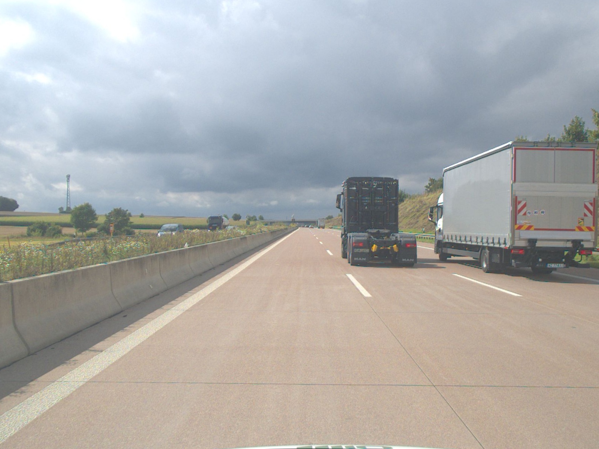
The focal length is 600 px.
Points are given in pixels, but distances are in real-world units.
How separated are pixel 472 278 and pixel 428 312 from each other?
757 cm

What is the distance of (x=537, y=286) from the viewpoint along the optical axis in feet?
51.5

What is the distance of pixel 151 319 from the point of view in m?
9.74

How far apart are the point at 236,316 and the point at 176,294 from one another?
3.54 meters

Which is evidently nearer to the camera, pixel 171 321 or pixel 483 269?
pixel 171 321

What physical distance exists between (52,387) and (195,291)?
8.26 m

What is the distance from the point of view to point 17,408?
5.17 meters

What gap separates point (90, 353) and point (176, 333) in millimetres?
1455

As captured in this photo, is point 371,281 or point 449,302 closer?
point 449,302

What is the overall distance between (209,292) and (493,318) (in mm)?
6339

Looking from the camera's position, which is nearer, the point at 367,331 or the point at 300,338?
the point at 300,338

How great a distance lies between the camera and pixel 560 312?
35.8ft

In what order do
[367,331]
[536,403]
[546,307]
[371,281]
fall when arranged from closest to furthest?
1. [536,403]
2. [367,331]
3. [546,307]
4. [371,281]

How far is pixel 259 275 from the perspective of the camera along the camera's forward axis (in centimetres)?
1814

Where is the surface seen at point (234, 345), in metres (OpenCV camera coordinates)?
(-0.81, 1.45, 7.63)

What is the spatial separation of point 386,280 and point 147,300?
7544 mm

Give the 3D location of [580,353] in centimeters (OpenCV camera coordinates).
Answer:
(349, 153, 745)

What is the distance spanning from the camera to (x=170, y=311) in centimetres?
1074

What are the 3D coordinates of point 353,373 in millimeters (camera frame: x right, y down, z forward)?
(570, 1486, 6318)

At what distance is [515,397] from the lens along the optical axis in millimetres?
5526

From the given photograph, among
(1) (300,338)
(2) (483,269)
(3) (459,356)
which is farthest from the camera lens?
(2) (483,269)

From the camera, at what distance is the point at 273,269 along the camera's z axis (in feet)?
68.2

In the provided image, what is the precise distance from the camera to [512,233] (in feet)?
58.6
